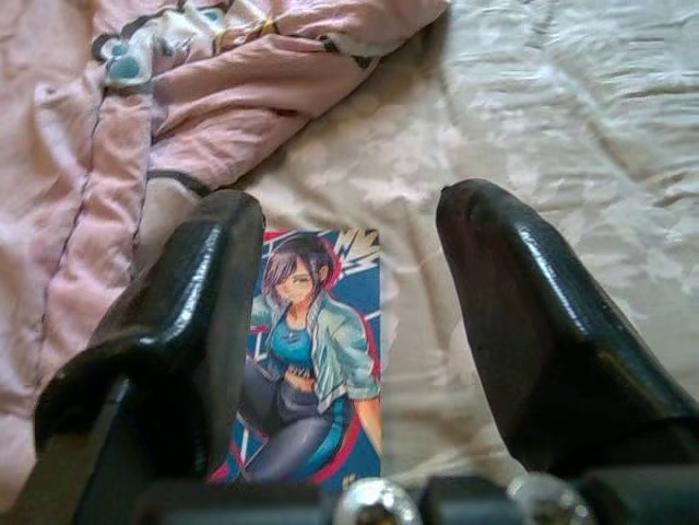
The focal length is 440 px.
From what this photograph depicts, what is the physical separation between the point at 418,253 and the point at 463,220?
0.759ft

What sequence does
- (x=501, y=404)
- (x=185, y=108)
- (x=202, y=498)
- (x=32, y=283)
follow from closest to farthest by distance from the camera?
1. (x=202, y=498)
2. (x=501, y=404)
3. (x=32, y=283)
4. (x=185, y=108)

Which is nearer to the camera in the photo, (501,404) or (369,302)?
(501,404)

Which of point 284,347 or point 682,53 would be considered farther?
point 682,53

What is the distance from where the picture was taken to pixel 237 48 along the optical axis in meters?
0.39

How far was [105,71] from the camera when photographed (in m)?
0.35

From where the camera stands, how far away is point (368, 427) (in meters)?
0.24

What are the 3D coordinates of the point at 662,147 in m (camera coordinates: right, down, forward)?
(0.273, -0.095, 0.373)

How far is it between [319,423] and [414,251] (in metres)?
0.14

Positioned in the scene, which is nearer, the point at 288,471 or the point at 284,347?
the point at 288,471

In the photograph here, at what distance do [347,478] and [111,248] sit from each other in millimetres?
206

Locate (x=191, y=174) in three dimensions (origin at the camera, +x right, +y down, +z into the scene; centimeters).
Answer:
(-11.6, -6.3, 33.2)

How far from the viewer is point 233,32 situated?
0.42 m

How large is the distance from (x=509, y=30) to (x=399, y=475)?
1.577ft

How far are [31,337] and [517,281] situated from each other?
28.1 centimetres

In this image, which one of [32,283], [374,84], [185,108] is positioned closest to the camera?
[32,283]

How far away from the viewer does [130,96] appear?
1.127ft

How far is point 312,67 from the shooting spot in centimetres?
38.2

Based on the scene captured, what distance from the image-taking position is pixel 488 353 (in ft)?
0.26

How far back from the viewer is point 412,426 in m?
0.24

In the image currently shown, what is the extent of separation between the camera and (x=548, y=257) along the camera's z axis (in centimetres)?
6.4

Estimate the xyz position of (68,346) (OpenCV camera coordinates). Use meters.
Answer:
(-0.158, 0.051, 0.250)

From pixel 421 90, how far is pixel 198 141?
22.2 centimetres
